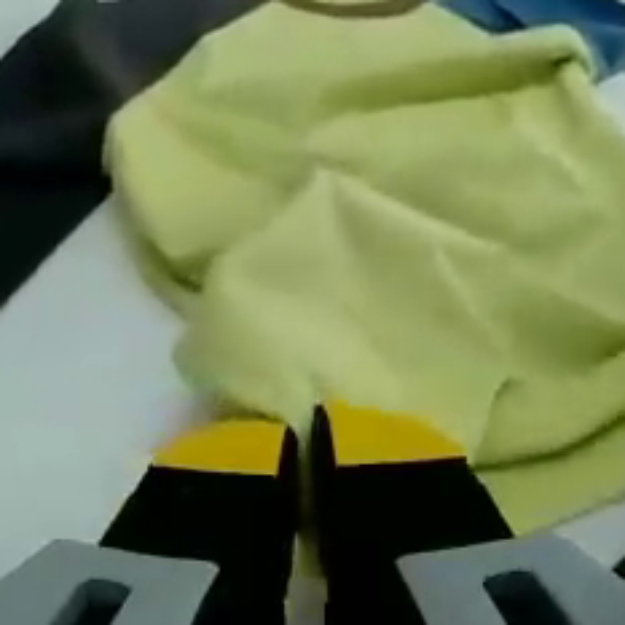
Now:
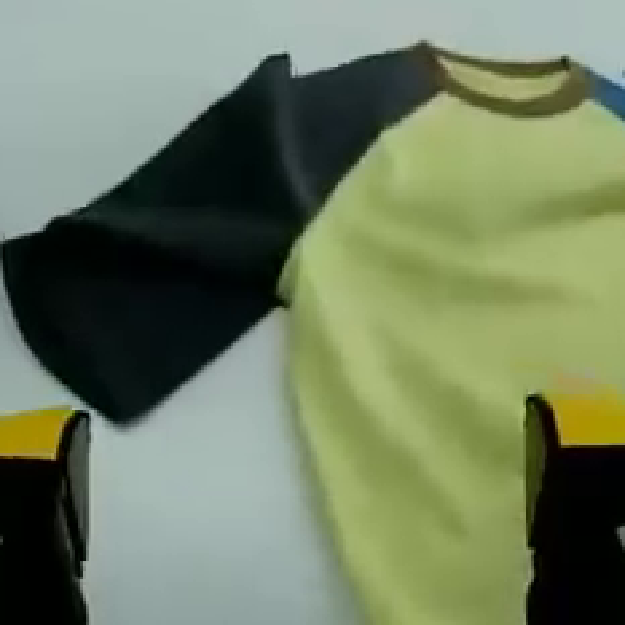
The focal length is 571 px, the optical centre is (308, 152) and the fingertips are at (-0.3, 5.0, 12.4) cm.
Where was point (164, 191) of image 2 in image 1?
out of view
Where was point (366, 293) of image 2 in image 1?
[187, 179]
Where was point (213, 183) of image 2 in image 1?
[32, 100]
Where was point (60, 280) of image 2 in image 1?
out of view
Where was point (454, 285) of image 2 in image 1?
[281, 166]
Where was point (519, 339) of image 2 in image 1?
[352, 212]
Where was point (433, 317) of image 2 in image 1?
[258, 194]
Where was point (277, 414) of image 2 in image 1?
[110, 304]
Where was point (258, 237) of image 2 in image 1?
[81, 141]
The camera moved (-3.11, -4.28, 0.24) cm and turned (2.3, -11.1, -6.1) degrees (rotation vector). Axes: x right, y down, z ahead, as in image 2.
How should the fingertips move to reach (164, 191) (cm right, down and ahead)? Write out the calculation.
Same point in image 1: out of view, so can't triangulate
Depth by eye ≈ 26.7 cm
Right of the camera ≈ -6.9 cm
Down from the camera ≈ 1.9 cm
Offset = (right, down, depth) − fingertips = (-6.9, 1.9, 26.7) − (-0.3, 5.0, 12.4) = (-6.6, -3.1, 14.3) cm
Would the fingertips close on that exact spot? no
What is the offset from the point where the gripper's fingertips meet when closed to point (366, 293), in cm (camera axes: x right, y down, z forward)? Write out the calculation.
Same point in image 1: (187, 179)
Lens distortion: small
Corrected for the turn = (187, 179) rotated by (-2.3, 11.1, 6.1) degrees = (296, 194)
Parallax in y = 194 − 293 = -99 px
Pixels from centre = 194 − 152 = 42 px
Depth = (focal length × move down − pixels from centre × move ahead) / parallax = (571 × (-4.28) − 42 × 0.24) / (-99) = (-2443.88 − 10.08) / (-99) = -2453.96 / (-99) = 24.8 cm
Right of the camera ≈ 2.5 cm
Down from the camera ≈ 6.3 cm
Offset = (right, down, depth) − fingertips = (2.5, 6.3, 24.8) − (-0.3, 5.0, 12.4) = (2.8, 1.3, 12.4) cm
Would the fingertips close on that exact spot? no
